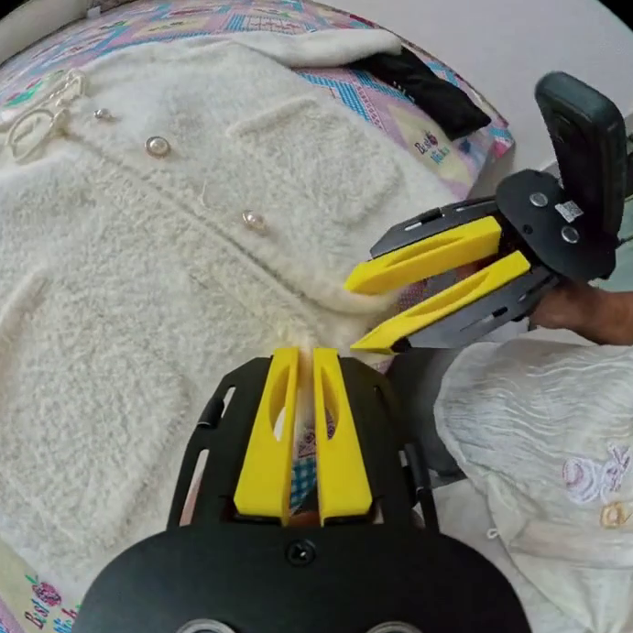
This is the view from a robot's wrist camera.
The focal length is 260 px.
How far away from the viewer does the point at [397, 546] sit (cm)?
roughly 4.0 cm
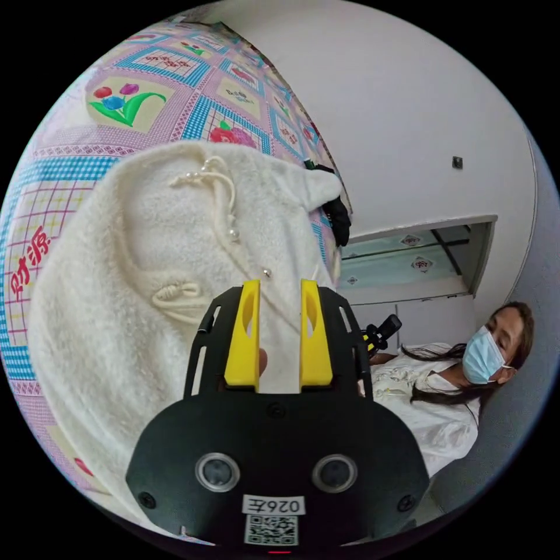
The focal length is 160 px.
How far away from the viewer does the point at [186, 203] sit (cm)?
roughly 15.4 cm
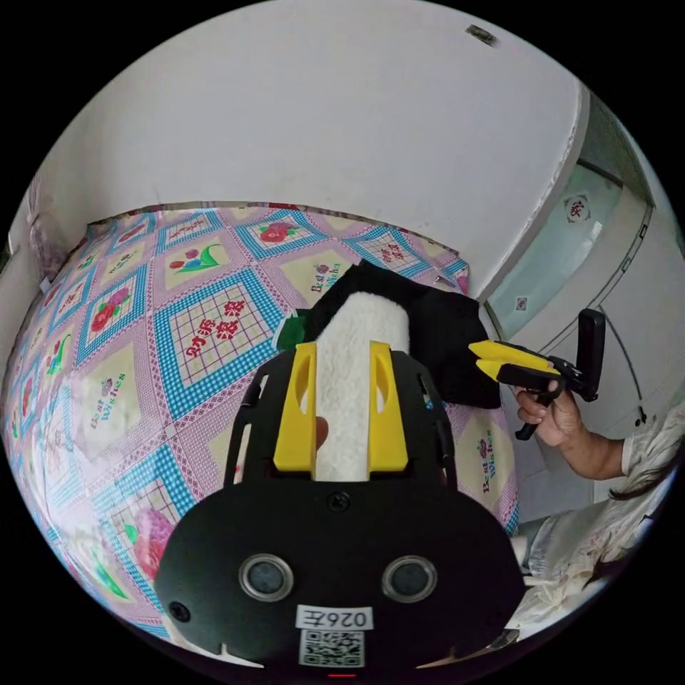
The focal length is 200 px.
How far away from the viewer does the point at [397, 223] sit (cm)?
roughly 53.2 cm
